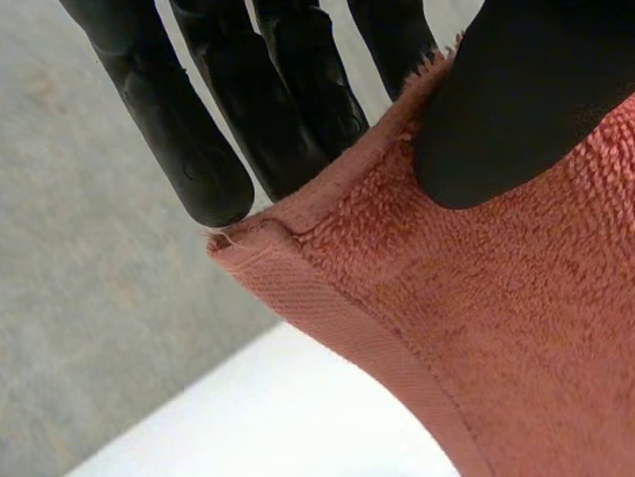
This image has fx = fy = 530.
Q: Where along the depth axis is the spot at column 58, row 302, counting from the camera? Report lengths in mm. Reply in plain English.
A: From the lens, the spot at column 58, row 302 is about 671 mm away.
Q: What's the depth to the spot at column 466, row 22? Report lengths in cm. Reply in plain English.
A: The distance between the lens and the spot at column 466, row 22 is 78.9 cm.
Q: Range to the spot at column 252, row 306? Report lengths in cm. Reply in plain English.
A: Measured from the camera, the spot at column 252, row 306 is 74.5 cm away.
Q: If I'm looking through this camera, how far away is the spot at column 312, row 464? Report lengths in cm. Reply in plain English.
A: Relative to the camera, the spot at column 312, row 464 sits at a depth of 49.0 cm.
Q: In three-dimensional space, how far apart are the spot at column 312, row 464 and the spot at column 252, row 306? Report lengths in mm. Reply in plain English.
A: The distance from the spot at column 312, row 464 to the spot at column 252, row 306 is 290 mm.
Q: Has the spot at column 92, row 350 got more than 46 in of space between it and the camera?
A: No
